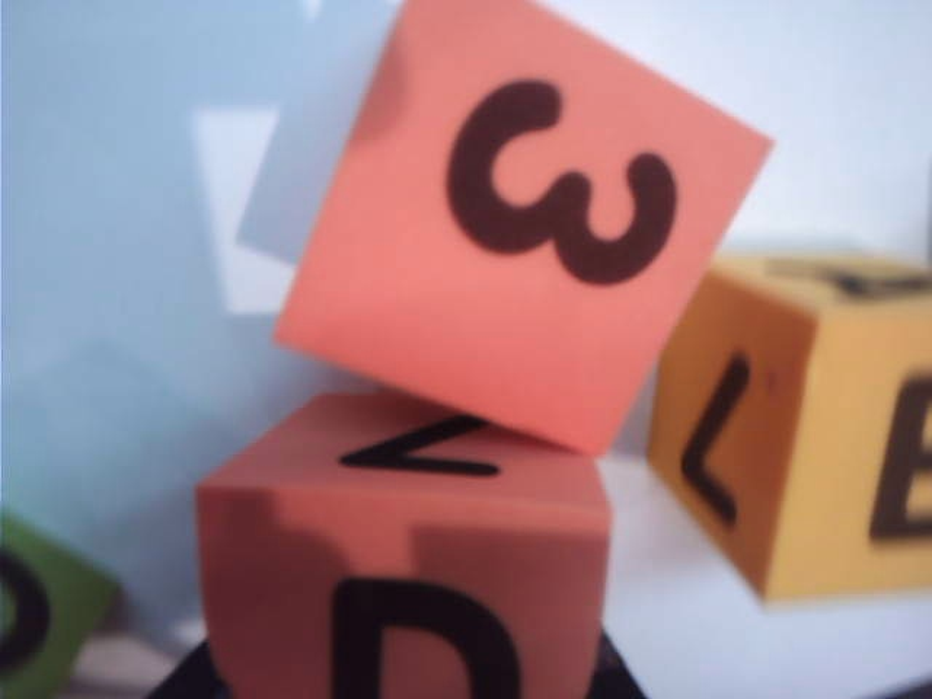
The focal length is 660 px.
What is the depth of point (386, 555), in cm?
8.0
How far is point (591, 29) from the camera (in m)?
0.128
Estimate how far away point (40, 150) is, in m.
0.120
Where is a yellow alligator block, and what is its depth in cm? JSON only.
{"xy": [791, 433], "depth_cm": 10.5}
